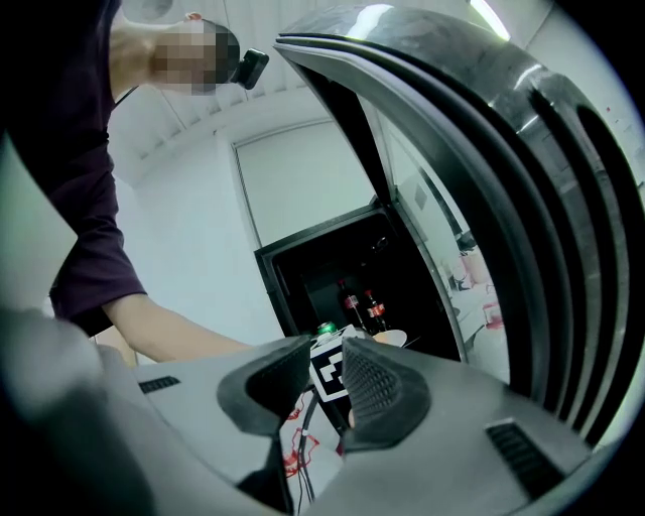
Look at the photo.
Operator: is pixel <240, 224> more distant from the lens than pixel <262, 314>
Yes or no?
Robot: yes
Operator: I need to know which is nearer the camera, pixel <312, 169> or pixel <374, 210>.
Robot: pixel <374, 210>
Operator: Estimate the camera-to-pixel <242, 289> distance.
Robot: 78.3 cm
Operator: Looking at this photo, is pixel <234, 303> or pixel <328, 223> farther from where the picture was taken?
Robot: pixel <234, 303>
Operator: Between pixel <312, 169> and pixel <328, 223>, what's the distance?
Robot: 113.2 cm
